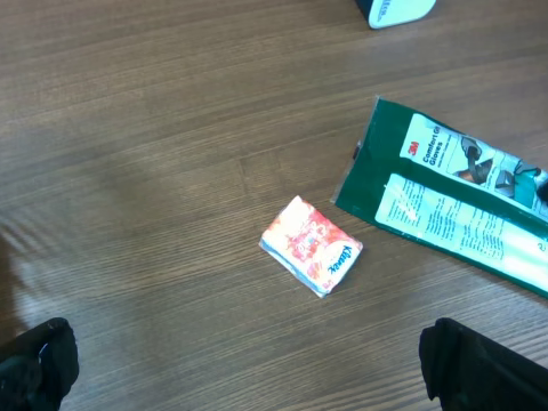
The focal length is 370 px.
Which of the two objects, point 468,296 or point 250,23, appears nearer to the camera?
point 468,296

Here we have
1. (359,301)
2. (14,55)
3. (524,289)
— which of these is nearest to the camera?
(359,301)

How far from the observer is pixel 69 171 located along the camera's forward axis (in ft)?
1.119

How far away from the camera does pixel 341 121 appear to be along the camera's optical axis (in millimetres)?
394

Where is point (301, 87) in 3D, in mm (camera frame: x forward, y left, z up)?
(404, -30, 128)

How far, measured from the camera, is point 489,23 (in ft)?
1.542

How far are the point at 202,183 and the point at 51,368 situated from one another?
10.90 inches

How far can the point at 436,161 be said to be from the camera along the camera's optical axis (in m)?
0.376

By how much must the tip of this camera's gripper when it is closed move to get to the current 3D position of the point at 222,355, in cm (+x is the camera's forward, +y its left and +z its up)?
(20.6, 3.7, -8.9)

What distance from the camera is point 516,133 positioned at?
41.5cm

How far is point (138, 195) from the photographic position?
341 mm

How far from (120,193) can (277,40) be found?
0.807ft

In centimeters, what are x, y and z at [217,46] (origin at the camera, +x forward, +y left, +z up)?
(41.1, 6.4, 17.8)

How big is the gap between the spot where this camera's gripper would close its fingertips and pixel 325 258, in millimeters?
223

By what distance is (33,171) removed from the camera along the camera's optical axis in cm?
33.7

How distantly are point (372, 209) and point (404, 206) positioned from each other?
3.3cm

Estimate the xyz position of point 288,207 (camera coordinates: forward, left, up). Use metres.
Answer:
(0.326, -0.012, -0.002)

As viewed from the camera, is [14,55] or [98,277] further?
[14,55]

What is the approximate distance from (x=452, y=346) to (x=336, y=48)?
403mm

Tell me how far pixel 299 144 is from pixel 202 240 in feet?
0.453

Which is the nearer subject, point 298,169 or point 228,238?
point 228,238

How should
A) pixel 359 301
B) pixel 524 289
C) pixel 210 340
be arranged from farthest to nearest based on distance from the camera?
pixel 524 289, pixel 359 301, pixel 210 340

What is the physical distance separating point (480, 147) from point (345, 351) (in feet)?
0.801

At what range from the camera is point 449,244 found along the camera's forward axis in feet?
1.166

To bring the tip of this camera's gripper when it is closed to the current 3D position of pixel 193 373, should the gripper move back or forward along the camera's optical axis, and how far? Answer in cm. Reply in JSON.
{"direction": "forward", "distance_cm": 19.9}

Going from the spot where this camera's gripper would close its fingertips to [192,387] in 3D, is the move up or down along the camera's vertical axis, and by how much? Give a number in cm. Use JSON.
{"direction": "down", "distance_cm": 11.1}

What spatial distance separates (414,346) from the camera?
32.2 cm
